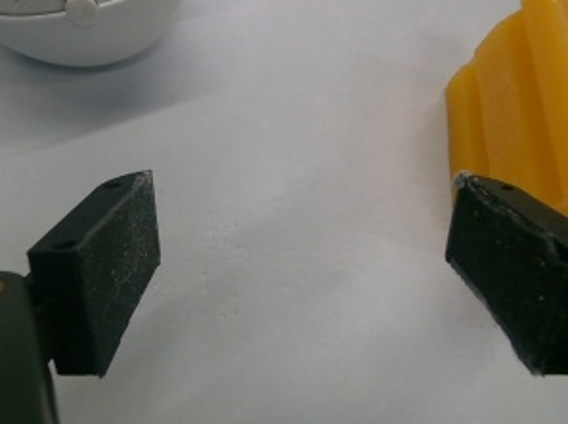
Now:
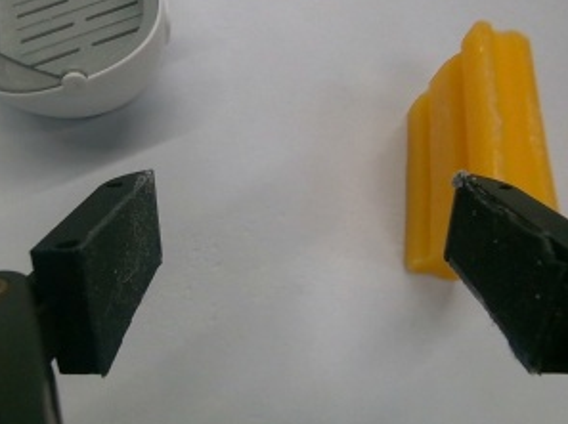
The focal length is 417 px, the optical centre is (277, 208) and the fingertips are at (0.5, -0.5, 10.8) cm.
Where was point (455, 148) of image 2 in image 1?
[524, 113]
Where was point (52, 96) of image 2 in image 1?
[52, 25]
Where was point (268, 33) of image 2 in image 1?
out of view
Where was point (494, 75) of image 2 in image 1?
out of view
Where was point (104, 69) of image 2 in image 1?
out of view
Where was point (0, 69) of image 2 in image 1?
out of view
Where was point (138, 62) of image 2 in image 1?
[155, 0]
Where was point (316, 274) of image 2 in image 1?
[355, 260]
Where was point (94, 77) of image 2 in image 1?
[106, 6]
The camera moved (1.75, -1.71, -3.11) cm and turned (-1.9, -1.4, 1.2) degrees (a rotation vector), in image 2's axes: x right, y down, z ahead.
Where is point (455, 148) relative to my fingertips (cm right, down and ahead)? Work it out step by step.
In image 1: (524, 113)
Lens distortion: small
Without the rotation = (524, 113) rotated by (1.9, 1.4, -1.2) degrees = (538, 91)
Parallax in x = 538 - 455 = 83 px
Pixels from centre = 538 - 277 = 261 px
Depth = (focal length * move right - pixels from centre * move ahead) / parallax = (417 * 1.75 - 261 * (-3.11)) / 83 = (729.75 - (-811.71)) / 83 = 1541.46 / 83 = 18.6 cm
Right of the camera = (x - centre x) * depth / focal length = (455 - 277) * 18.6 / 417 = 7.9 cm
Down from the camera = (y - centre y) * depth / focal length = (148 - 208) * 18.6 / 417 = -2.7 cm
Offset = (right, down, depth) - fingertips = (7.9, -2.7, 18.6) - (0.5, -0.5, 10.8) = (7.4, -2.2, 7.8) cm
Is that point where the fingertips would close? no
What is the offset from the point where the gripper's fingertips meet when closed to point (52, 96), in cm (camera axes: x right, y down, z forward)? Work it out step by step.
In image 1: (52, 25)
Lens distortion: small
Without the rotation = (52, 25) rotated by (1.9, 1.4, -1.2) degrees = (58, 15)
Parallax in y = 15 - 96 = -81 px
Pixels from centre = 15 - 208 = -193 px
Depth = (focal length * move down - pixels from centre * move ahead) / parallax = (417 * (-1.71) - (-193) * (-3.11)) / (-81) = (-713.07 - 600.23) / (-81) = -1313.3 / (-81) = 16.2 cm
Right of the camera = (x - centre x) * depth / focal length = (52 - 277) * 16.2 / 417 = -8.7 cm
Down from the camera = (y - centre y) * depth / focal length = (96 - 208) * 16.2 / 417 = -4.4 cm
Offset = (right, down, depth) - fingertips = (-8.7, -4.4, 16.2) - (0.5, -0.5, 10.8) = (-9.2, -3.9, 5.4) cm
Is that point where the fingertips would close? no
